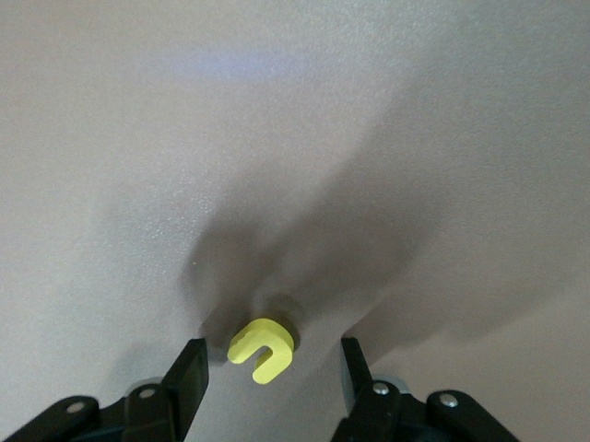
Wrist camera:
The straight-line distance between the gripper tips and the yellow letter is 1 cm.
